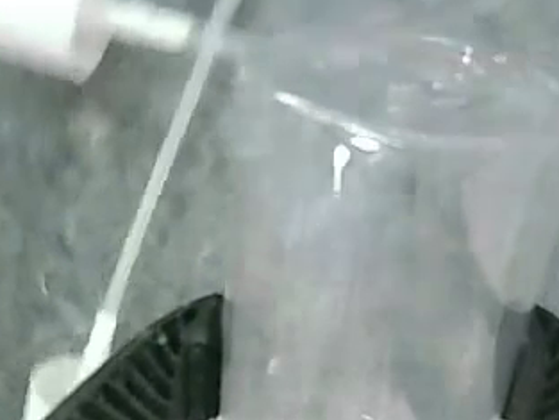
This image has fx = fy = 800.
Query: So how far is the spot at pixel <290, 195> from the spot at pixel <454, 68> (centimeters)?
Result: ~3.9 centimeters
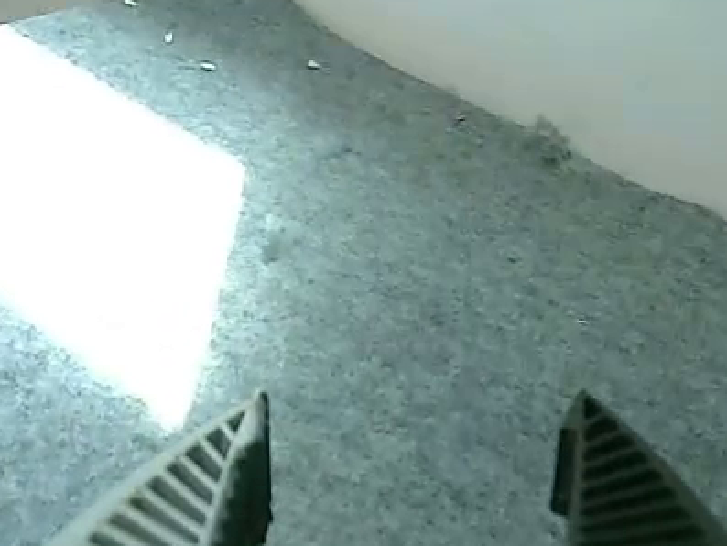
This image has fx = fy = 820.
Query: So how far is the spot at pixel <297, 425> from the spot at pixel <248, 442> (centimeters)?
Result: ~15.0 centimeters
